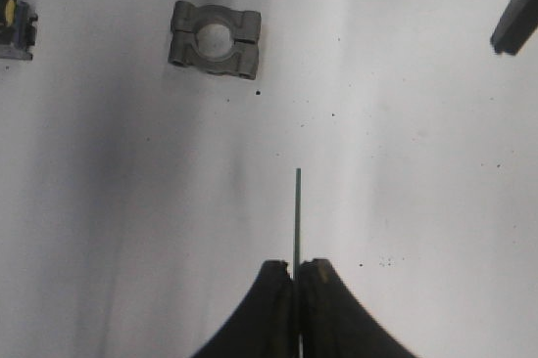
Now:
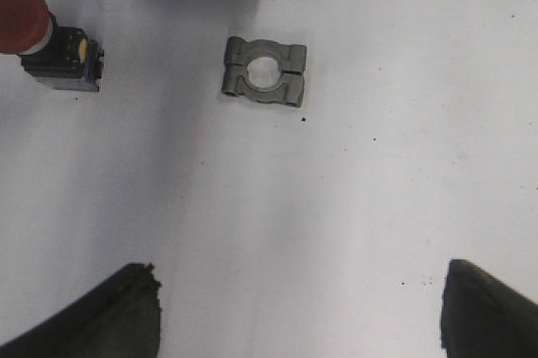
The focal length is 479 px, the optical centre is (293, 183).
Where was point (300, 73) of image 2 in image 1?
[254, 42]
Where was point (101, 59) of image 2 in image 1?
[34, 23]
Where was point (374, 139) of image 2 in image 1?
[333, 114]
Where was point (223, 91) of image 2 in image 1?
[170, 60]
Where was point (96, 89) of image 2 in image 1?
[29, 57]
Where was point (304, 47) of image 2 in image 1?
[258, 14]
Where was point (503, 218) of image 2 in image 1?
[463, 197]
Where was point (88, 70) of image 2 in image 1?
[19, 36]
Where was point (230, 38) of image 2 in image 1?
[178, 2]
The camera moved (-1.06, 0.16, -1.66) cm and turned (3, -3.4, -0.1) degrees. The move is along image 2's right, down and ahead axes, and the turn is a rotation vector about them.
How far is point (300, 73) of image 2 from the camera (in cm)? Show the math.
Match in image 1: (254, 42)
Lens distortion: small
With the camera's turn undone = (254, 42) rotated by (-3, 3.4, 0.1) degrees = (283, 69)
Shift in x = 283 - 300 = -17 px
Pixels from centre = 283 - 293 = -10 px
Depth = (focal length * move right - pixels from centre * move ahead) / shift = (479 * (-1.06) - (-10) * (-1.66)) / (-17) = (-507.74 - 16.6) / (-17) = -524.34 / (-17) = 30.8 cm
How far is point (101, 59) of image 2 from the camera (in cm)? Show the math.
Match in image 1: (34, 23)
Lens distortion: small
With the camera's turn undone = (34, 23) rotated by (-3, 3.4, 0.1) degrees = (74, 54)
Shift in x = 74 - 101 = -27 px
Pixels from centre = 74 - 293 = -219 px
Depth = (focal length * move right - pixels from centre * move ahead) / shift = (479 * (-1.06) - (-219) * (-1.66)) / (-27) = (-507.74 - 363.54) / (-27) = -871.28 / (-27) = 32.3 cm
